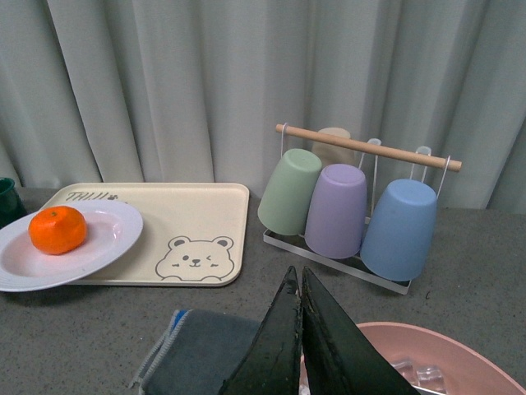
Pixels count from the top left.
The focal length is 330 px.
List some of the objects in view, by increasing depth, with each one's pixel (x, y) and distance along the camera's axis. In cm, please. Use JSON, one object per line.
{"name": "pink bowl", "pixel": [464, 371], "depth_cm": 26.2}
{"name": "clear glass object", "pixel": [431, 378], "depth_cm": 26.7}
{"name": "dark gray cloth", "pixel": [198, 350], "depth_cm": 35.2}
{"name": "blue cup", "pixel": [398, 239], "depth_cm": 36.2}
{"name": "purple cup", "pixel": [336, 217], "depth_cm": 39.2}
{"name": "green cup", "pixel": [283, 207], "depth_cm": 44.4}
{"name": "orange fruit", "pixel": [57, 230], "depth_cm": 46.9}
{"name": "cup drying rack", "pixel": [353, 266], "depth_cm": 47.3}
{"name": "beige cup", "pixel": [329, 154], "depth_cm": 49.7}
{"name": "white plate", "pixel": [113, 226], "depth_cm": 54.5}
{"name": "beige bear tray", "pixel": [192, 234], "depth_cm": 54.5}
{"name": "green cup", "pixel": [11, 208], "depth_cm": 56.9}

